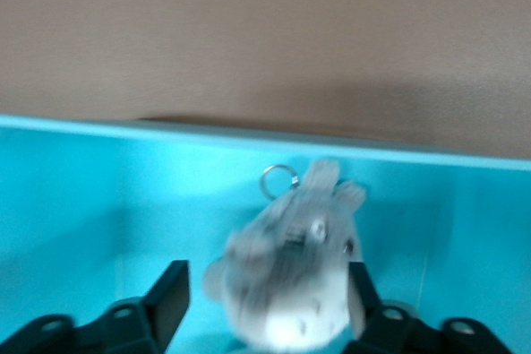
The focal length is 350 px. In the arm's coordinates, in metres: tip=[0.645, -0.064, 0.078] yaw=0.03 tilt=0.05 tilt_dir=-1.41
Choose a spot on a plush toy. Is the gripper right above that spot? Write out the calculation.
Plush toy: pixel (295, 288)
Spot straight below the gripper: (267, 287)
Gap right in the image ≈ 0.013 m
Gap up in the image ≈ 0.003 m
Image right, in the arm's axes = (cos(yaw), sin(yaw)) = (cos(0.03), sin(0.03)) = (1.000, 0.030)
Image up, in the arm's axes = (-sin(yaw), cos(yaw)) = (-0.030, 1.000)
Move = gap right * image right + gap up * image up = 0.013 * (1.000, 0.030) + 0.003 * (-0.030, 1.000) = (0.013, 0.003) m
Goal = tip + move = (0.645, -0.064) + (0.013, 0.003) = (0.658, -0.061) m
Distance to move = sqrt(0.013^2 + 0.003^2) = 0.013 m
Lined up (within 0.02 m)? 0.013 < 0.02, so yes
